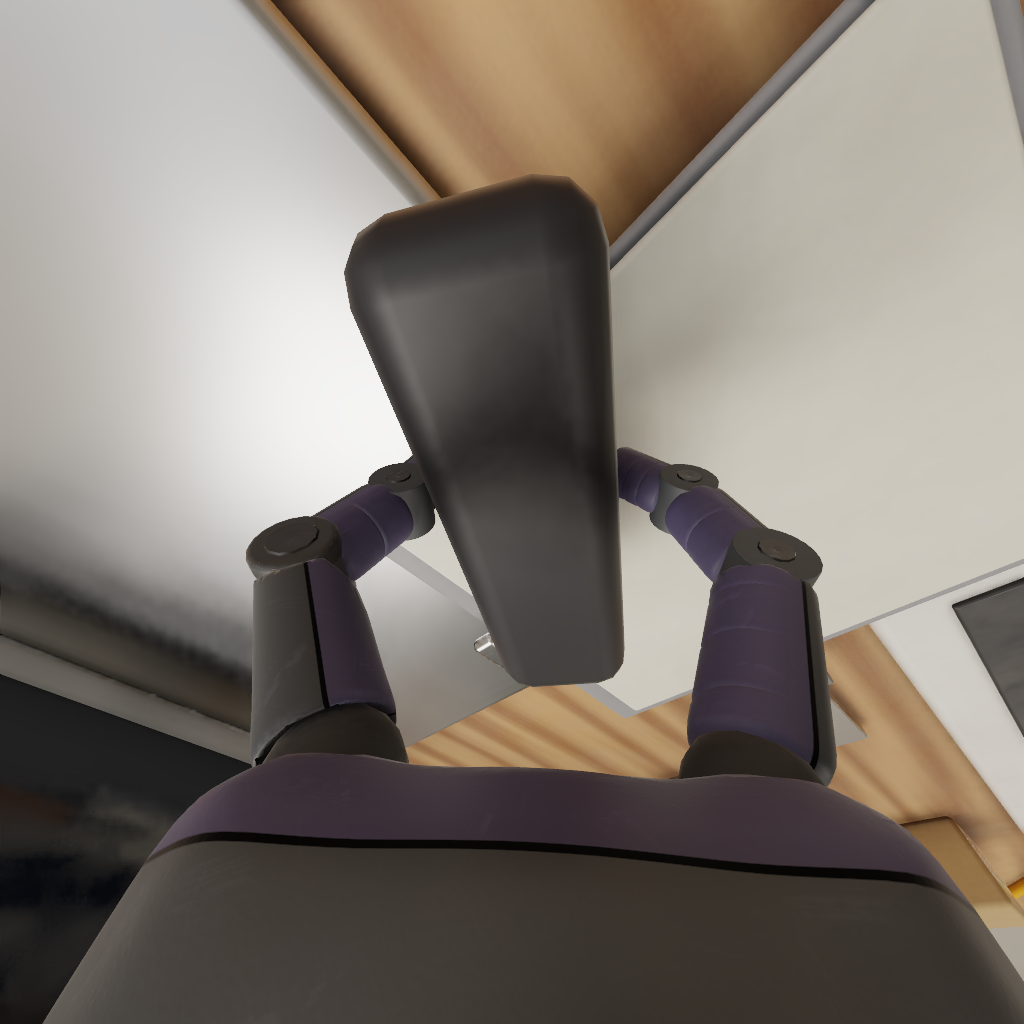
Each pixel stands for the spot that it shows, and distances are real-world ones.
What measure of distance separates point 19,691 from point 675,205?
1.718 feet

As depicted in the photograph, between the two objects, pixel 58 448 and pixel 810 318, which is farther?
pixel 58 448

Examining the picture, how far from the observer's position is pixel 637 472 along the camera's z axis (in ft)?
0.392

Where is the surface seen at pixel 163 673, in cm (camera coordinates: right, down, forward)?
(-30.3, 14.0, 33.7)

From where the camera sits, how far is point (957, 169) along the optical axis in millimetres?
118

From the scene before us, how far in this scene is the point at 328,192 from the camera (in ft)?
0.461

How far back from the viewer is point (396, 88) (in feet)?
0.449

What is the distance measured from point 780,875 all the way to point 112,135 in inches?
9.82

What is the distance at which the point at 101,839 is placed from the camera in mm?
287

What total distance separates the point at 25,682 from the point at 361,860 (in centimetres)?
46.9

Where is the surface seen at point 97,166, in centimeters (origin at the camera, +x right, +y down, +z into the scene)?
(-14.9, -12.4, 13.9)

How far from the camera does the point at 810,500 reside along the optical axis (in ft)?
0.611

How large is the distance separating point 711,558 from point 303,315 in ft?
0.594

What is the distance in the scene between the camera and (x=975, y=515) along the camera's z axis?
18.6 centimetres

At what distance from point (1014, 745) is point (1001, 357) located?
39.8 cm

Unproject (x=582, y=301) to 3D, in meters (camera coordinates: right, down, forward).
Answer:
(0.012, -0.036, 0.066)

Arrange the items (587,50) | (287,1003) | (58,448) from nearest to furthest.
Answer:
1. (287,1003)
2. (587,50)
3. (58,448)

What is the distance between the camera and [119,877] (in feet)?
0.929

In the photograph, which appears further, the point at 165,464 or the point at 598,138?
the point at 165,464

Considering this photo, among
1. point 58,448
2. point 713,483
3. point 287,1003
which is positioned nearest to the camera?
point 287,1003

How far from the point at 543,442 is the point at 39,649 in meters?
0.482

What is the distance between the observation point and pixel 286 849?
0.113 ft
